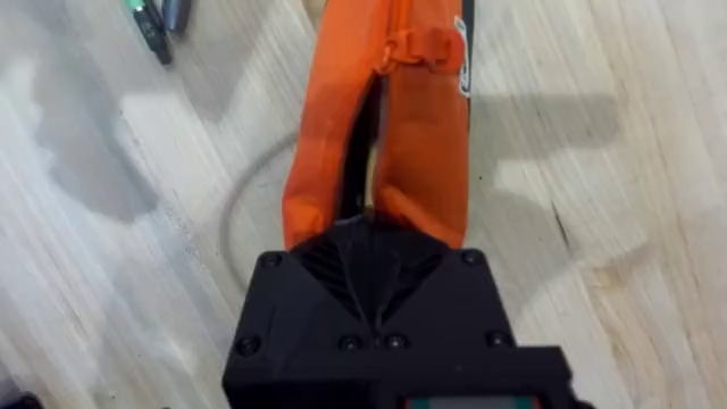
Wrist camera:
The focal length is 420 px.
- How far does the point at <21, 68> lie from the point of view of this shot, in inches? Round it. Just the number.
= 11
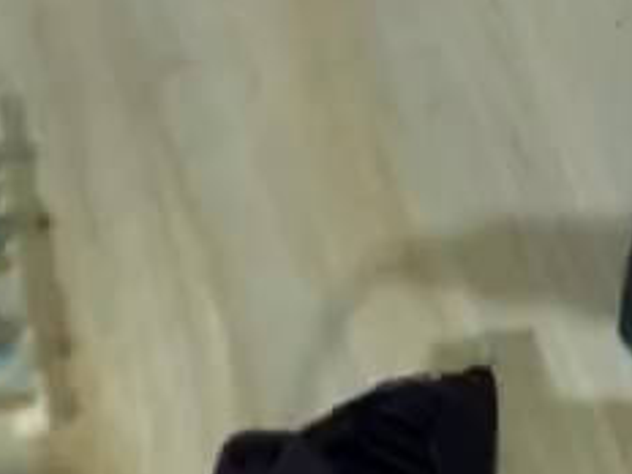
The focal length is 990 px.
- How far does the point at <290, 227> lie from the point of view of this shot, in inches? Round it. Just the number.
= 15
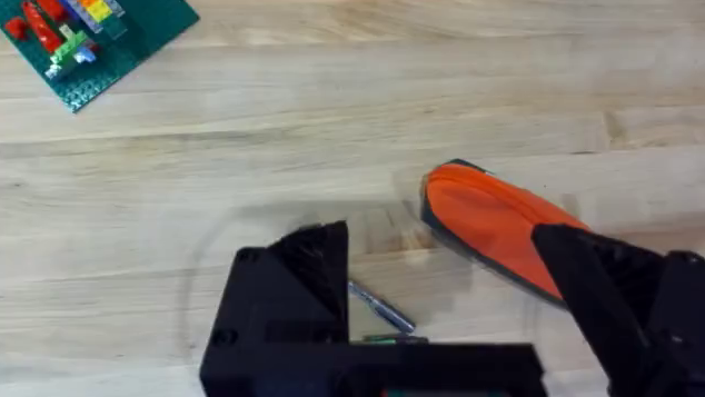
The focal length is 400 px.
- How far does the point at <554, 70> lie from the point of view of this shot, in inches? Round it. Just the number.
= 18
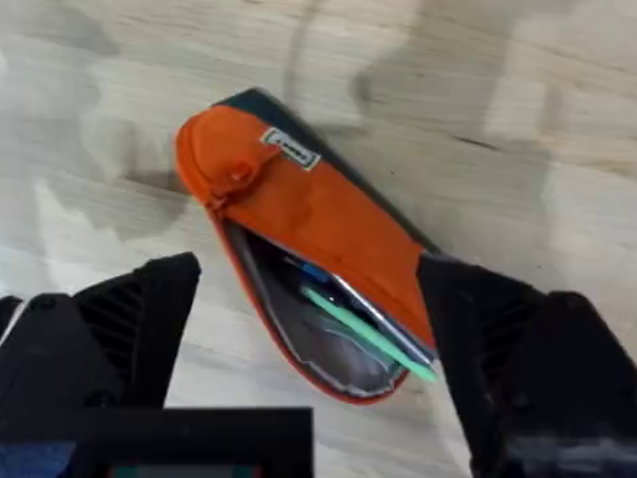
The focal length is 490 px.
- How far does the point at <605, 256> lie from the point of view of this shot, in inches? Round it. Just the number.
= 14
